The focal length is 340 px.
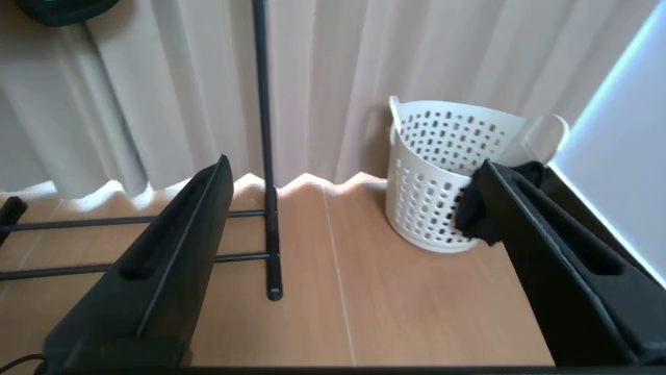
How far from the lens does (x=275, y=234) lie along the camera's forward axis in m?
0.950

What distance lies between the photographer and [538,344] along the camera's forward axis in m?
0.813

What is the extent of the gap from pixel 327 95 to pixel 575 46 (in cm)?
69.3

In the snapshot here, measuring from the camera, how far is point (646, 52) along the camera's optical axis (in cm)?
89.5

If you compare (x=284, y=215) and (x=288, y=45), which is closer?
(x=288, y=45)

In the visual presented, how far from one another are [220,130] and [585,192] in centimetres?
115.2

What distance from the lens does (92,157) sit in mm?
973

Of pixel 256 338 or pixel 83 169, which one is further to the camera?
pixel 83 169

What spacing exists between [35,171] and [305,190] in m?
0.808

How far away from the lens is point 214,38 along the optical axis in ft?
2.631

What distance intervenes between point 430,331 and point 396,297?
0.113 m

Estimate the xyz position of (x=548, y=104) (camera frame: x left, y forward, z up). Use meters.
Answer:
(-0.674, 1.037, 0.258)

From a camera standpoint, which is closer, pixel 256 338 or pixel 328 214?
pixel 256 338

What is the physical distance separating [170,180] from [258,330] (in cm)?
55.6

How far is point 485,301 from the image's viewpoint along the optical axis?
2.916 feet

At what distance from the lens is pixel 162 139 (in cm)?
95.5

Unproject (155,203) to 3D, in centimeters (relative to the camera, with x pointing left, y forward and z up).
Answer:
(54.4, 104.7, -4.8)

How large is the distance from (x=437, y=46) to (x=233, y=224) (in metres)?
0.757

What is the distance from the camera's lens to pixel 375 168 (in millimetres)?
1164

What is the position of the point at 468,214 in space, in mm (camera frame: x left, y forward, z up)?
(-324, 793, -61)

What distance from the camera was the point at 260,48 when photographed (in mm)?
619
